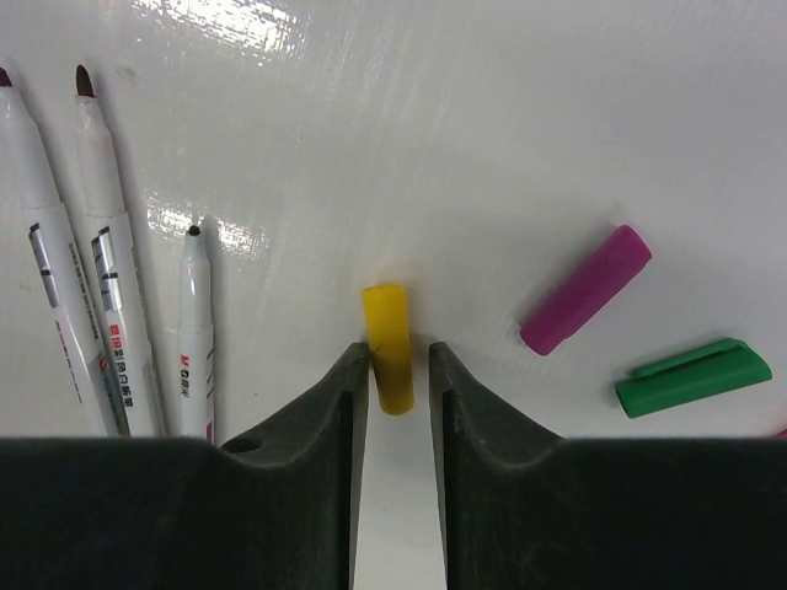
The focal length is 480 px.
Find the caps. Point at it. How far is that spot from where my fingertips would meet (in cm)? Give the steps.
Where the fingertips would meet: pixel (397, 352), depth ≈ 15.0 cm
Caps: pixel (585, 290), depth ≈ 13.2 cm
Forward = object depth - fingertip depth = 13.2 - 15.0 = -1.8 cm
Right of the fingertips ≈ 5.1 cm
Down from the fingertips ≈ -1.9 cm
Total distance = sqrt(forward^2 + right^2 + down^2) = sqrt((-1.8)^2 + 5.1^2 + (-1.9)^2) = 5.7 cm
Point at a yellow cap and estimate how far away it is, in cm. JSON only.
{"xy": [390, 334], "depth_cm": 13.8}
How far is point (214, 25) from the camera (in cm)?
11.2
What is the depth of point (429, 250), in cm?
13.5
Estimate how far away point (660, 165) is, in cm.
12.4
